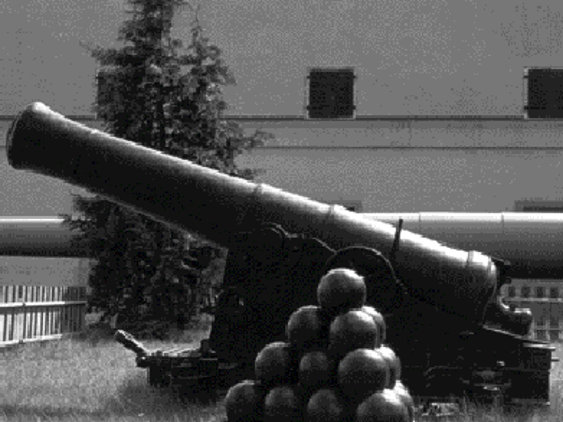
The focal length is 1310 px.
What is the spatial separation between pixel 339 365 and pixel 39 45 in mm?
24370

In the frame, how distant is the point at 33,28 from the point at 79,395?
2044 cm

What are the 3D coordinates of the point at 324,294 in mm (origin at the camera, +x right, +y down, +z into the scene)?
(244, 471, 7408)

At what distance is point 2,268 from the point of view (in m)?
29.2

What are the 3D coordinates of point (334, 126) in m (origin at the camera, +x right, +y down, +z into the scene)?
(1.18, -1.89, 29.26)

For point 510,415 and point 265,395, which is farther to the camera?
point 510,415

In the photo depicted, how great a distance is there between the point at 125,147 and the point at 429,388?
2.94 metres

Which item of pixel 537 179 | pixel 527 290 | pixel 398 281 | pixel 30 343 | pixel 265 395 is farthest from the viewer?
pixel 537 179

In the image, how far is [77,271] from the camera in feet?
95.1

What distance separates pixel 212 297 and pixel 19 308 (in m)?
4.23

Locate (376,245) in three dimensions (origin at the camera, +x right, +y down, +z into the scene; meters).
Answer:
(0.68, 0.25, 9.45)

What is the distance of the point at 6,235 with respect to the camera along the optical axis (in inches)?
1087

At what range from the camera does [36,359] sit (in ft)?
50.8

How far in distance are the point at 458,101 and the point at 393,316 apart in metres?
20.2

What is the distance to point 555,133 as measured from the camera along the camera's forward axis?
2885cm

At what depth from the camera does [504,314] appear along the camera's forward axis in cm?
1022

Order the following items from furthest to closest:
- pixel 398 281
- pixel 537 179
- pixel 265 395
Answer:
pixel 537 179 → pixel 398 281 → pixel 265 395

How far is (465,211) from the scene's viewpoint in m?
28.5

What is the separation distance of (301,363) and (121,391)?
176 inches

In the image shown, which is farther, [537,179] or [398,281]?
[537,179]

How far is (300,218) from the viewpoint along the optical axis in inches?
378

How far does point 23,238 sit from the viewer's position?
27481 millimetres

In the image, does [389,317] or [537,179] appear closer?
[389,317]
